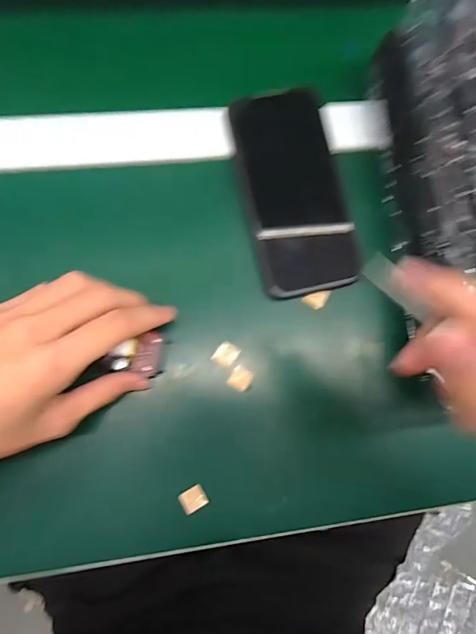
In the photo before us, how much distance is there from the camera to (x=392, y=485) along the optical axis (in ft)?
1.170

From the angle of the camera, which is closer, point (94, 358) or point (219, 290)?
point (94, 358)

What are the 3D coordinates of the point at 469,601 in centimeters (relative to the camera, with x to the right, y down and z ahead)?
(57.0, 70.3, 90.2)

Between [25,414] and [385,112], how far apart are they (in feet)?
1.093

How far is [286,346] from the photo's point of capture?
1.381 ft

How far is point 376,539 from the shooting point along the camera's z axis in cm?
51.7

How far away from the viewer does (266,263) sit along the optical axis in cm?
30.4

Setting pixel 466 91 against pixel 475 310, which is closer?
pixel 475 310

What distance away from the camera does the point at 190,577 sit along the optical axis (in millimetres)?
437

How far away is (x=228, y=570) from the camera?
1.492ft

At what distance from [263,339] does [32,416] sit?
258 mm

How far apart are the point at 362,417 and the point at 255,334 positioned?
0.461 ft

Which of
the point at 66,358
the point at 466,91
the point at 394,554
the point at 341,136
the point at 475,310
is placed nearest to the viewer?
the point at 475,310

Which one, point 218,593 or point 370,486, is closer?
point 370,486

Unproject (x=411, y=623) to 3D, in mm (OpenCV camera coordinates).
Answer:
(422, 747, 880)

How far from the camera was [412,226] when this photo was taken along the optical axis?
31.0 centimetres

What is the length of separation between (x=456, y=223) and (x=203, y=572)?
1.498 feet

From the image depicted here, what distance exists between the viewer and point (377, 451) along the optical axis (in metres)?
0.371

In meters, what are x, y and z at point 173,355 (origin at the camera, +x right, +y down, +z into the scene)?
(-0.070, 0.043, 0.412)

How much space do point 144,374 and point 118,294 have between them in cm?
6.6

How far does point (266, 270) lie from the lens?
30.5 centimetres

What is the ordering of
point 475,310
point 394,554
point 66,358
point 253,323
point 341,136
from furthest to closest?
point 394,554 > point 253,323 > point 341,136 > point 66,358 > point 475,310

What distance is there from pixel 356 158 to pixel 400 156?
0.123 feet
